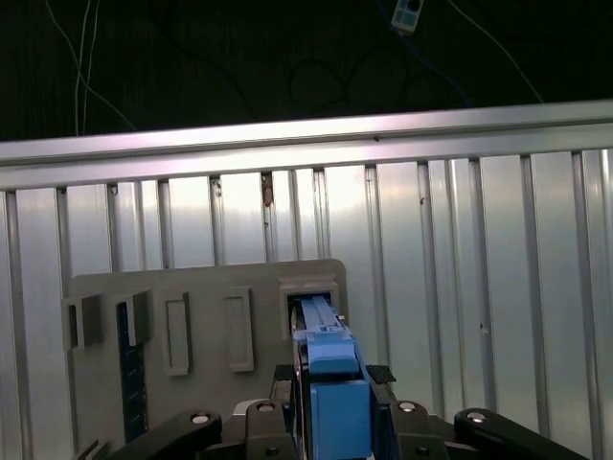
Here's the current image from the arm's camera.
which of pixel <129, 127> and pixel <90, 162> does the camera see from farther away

pixel <129, 127>

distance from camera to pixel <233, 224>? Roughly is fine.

11 inches

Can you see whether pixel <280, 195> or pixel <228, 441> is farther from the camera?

pixel <280, 195>

